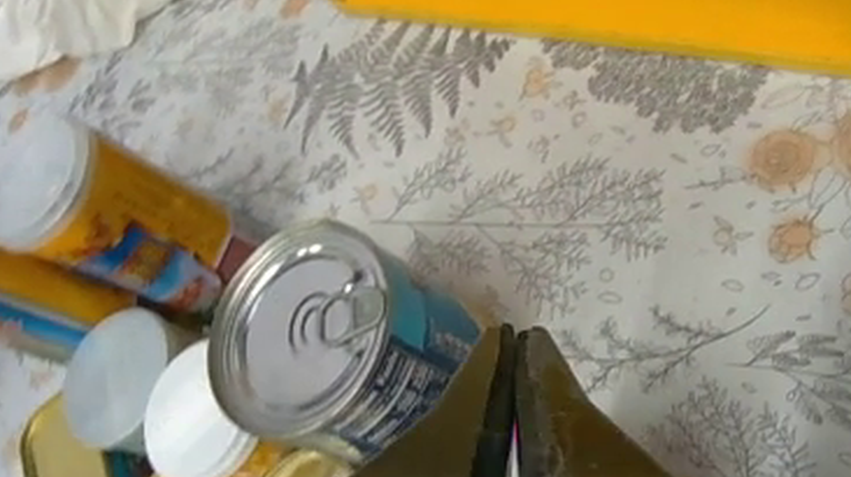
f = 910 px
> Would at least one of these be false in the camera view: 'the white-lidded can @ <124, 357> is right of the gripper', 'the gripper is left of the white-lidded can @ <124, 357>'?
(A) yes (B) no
A
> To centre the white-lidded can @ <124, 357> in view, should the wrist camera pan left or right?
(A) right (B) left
B
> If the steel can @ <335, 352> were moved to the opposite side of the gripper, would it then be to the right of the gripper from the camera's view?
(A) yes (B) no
A
